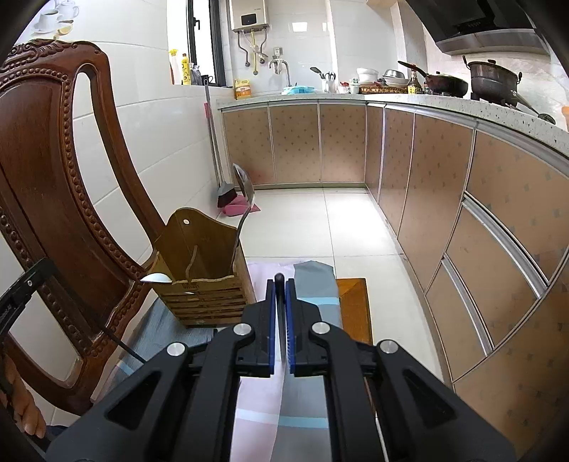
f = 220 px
distance from pixel [359, 102] to pixel [361, 60] in meters? 0.45
How far is pixel [181, 288] away from pixel [235, 114] in meters? 1.63
Can you tell how far pixel [225, 67] is from the camera in meters? 1.68
What's the length of the vector from pixel [256, 130] to pixel [225, 67] in meters? 0.92
What's the camera's distance to pixel [429, 350] in meters? 0.59
Can you tell how far pixel [235, 114] is from the camera in meters? 1.54
How much greater is the camera distance to pixel [359, 102] than to pixel [181, 288] in meters? 1.10
